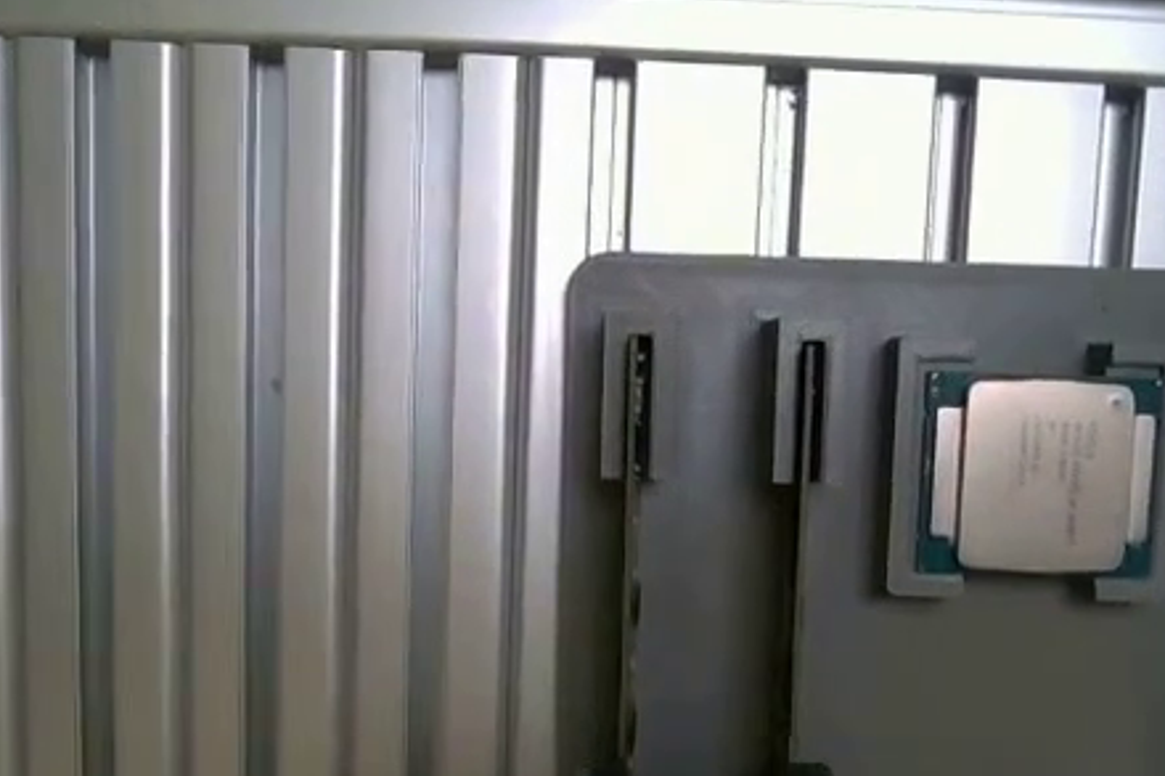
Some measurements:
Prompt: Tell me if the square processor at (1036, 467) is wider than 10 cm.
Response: No.

